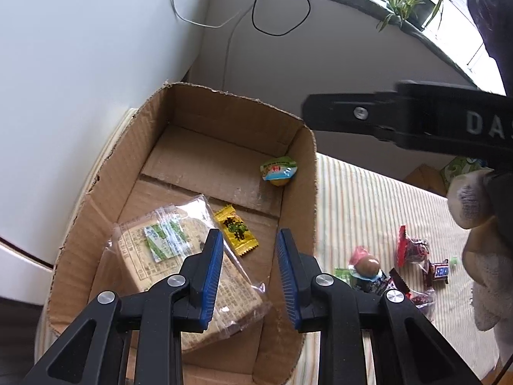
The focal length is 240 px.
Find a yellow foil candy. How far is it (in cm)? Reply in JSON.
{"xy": [236, 231], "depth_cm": 21.4}
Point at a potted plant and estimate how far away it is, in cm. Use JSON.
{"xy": [411, 3], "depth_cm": 35.0}
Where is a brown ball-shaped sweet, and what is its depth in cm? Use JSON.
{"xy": [368, 265], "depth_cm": 21.9}
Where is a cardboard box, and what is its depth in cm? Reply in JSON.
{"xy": [193, 140], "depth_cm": 26.6}
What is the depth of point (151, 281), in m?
0.146
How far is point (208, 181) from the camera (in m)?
0.242
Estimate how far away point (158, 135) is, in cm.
25.2
